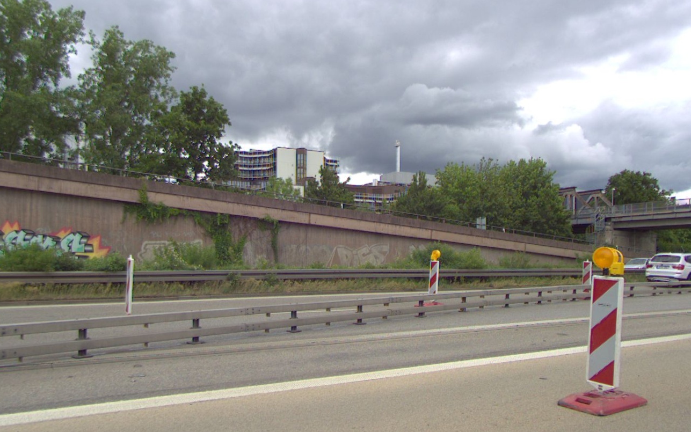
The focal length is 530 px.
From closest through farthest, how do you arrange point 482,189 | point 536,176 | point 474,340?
point 474,340 → point 482,189 → point 536,176

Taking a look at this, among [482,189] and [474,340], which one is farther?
[482,189]

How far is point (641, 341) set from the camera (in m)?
9.28

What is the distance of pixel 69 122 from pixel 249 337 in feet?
123

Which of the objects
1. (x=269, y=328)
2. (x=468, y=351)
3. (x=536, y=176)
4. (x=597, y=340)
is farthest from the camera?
(x=536, y=176)

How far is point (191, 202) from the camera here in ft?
92.3

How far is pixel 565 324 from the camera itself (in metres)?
11.2

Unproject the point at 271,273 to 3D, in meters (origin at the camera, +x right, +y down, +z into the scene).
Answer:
(-2.48, 1.84, 17.46)

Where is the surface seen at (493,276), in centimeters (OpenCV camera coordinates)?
(641, 257, 2381)

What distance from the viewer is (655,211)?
2626 inches

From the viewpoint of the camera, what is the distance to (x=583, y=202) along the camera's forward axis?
7821 centimetres

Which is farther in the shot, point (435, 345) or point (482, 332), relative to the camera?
point (482, 332)

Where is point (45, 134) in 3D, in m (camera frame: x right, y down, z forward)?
(-22.76, -5.99, 38.57)

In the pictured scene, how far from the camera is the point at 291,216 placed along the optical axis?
31.7 meters

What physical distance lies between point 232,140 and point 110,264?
86.1ft

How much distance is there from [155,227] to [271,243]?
22.6ft

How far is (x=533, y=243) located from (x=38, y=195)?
36263mm

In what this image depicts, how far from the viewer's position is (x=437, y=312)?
1283 cm

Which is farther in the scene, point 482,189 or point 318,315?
point 482,189

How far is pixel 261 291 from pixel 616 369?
11.5 meters

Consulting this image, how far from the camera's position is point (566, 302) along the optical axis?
15.9 meters

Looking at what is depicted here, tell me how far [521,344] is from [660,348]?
6.94ft

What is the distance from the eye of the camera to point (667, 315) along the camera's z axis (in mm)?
13261
